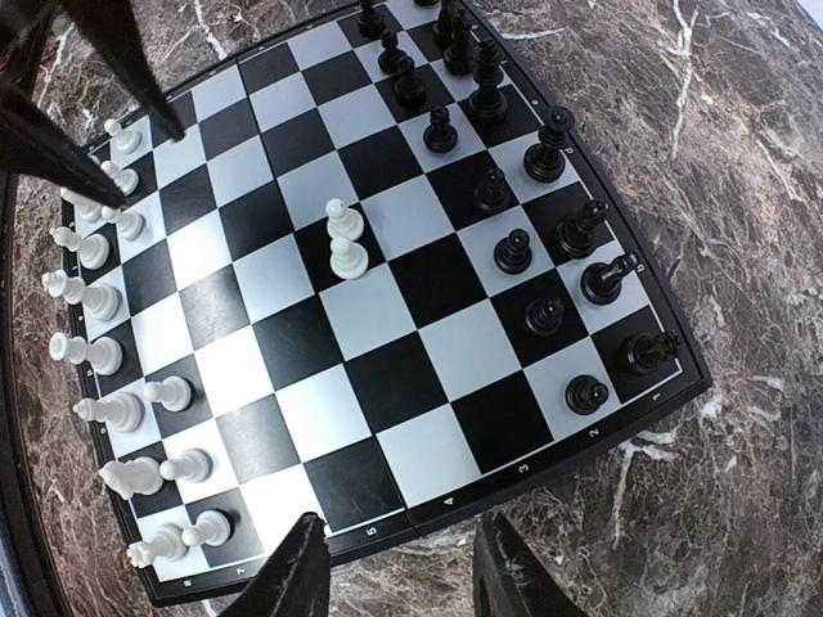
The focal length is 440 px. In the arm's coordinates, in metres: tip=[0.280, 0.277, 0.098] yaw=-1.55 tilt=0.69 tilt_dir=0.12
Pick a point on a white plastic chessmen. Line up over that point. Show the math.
White plastic chessmen: pixel (100, 298)
Going straight down, the gripper lands at: (418, 487)
Gap right in the picture ≈ -0.155 m
Gap up in the picture ≈ 0.079 m
Picture right, in the arm's axes = (cos(yaw), sin(yaw)) = (cos(-1.55), sin(-1.55)) = (0.021, -1.000)
Picture up, in the arm's axes = (-sin(yaw), cos(yaw)) = (1.000, 0.021)
Move = gap right · picture right + gap up · picture up = -0.155 · (0.021, -1.000) + 0.079 · (1.000, 0.021) = (0.076, 0.157) m
Target = tip + move = (0.280, 0.277) + (0.076, 0.157) = (0.356, 0.434) m
Length of the move = √(0.076² + 0.157²) = 0.174 m
Lined up to begin with (within 0.02 m)? 0.174 ≥ 0.02, so no
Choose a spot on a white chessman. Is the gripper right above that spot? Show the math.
White chessman: pixel (93, 250)
Going straight down, the gripper lands at: (418, 487)
Gap right in the picture ≈ -0.169 m
Gap up in the picture ≈ 0.108 m
Picture right, in the arm's axes = (cos(yaw), sin(yaw)) = (cos(-1.55), sin(-1.55)) = (0.021, -1.000)
Picture up, in the arm's axes = (-sin(yaw), cos(yaw)) = (1.000, 0.021)
Move = gap right · picture right + gap up · picture up = -0.169 · (0.021, -1.000) + 0.108 · (1.000, 0.021) = (0.104, 0.171) m
Target = tip + move = (0.280, 0.277) + (0.104, 0.171) = (0.384, 0.448) m
Length of the move = √(0.104² + 0.171²) = 0.200 m
Lined up (within 0.02 m)? 0.200 ≥ 0.02, so no
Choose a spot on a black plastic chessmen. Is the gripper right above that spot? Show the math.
Black plastic chessmen: pixel (544, 161)
Going straight down, the gripper lands at: (418, 487)
Gap right in the picture ≈ 0.058 m
Gap up in the picture ≈ 0.132 m
Picture right, in the arm's axes = (cos(yaw), sin(yaw)) = (cos(-1.55), sin(-1.55)) = (0.021, -1.000)
Picture up, in the arm's axes = (-sin(yaw), cos(yaw)) = (1.000, 0.021)
Move = gap right · picture right + gap up · picture up = 0.058 · (0.021, -1.000) + 0.132 · (1.000, 0.021) = (0.133, -0.055) m
Target = tip + move = (0.280, 0.277) + (0.133, -0.055) = (0.413, 0.222) m
Length of the move = √(0.133² + (-0.055)²) = 0.144 m
Lined up (within 0.02 m)? 0.144 ≥ 0.02, so no
